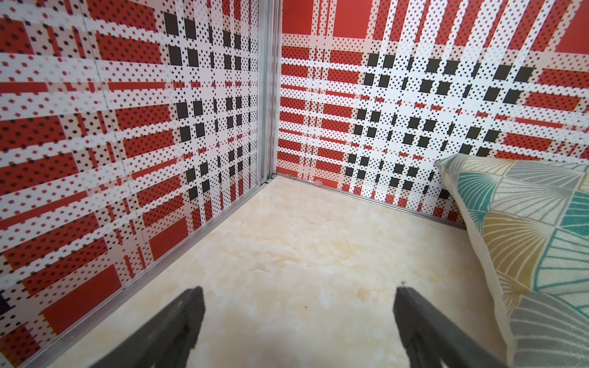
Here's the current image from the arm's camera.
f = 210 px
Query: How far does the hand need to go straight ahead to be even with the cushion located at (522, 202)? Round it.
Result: Looks like 6 inches.
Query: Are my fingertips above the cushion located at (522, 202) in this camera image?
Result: No.
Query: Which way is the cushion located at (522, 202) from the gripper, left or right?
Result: Hmm, right.
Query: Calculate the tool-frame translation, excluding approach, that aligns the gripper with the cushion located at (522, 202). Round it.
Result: Move 11 inches to the right and 2 inches down.
